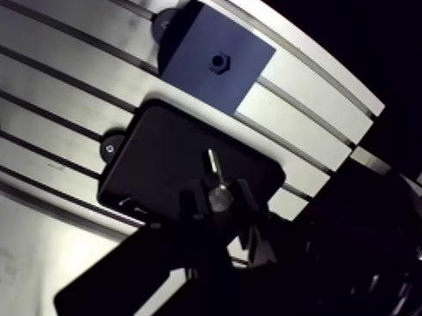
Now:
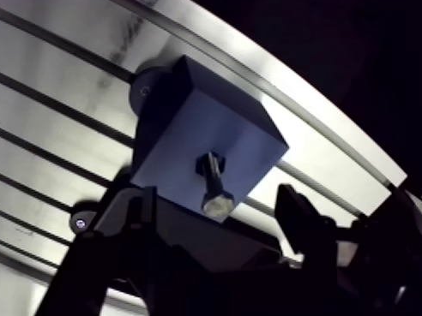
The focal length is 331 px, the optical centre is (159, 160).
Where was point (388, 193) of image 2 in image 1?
[371, 122]
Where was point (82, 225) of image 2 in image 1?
[112, 150]
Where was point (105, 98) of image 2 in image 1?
[134, 35]
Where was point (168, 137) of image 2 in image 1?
[190, 43]
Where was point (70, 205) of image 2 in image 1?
[101, 133]
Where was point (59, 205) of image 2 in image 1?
[91, 134]
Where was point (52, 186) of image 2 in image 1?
[87, 116]
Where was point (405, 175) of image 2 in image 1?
[383, 107]
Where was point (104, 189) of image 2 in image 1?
[131, 116]
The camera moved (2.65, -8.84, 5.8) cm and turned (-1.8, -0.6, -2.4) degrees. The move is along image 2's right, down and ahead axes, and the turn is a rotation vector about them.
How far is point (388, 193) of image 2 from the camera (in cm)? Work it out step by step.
Match in image 1: (371, 122)
Lens distortion: too large to triangulate
Estimated depth ≈ 31.5 cm
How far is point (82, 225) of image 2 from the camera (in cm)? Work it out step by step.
Match in image 1: (112, 150)
Lens distortion: small
With the camera's turn undone = (112, 150) rotated by (1.8, 0.6, 2.4) degrees = (116, 138)
Shift in y = 138 - 225 = -87 px
Pixels from centre = 138 - 160 = -22 px
Depth = (focal length · move down - pixels from centre · move ahead) / shift = (331 · (-8.84) - (-22) · 5.8) / (-87) = (-2926.04 - (-127.6)) / (-87) = -2798.44 / (-87) = 32.2 cm
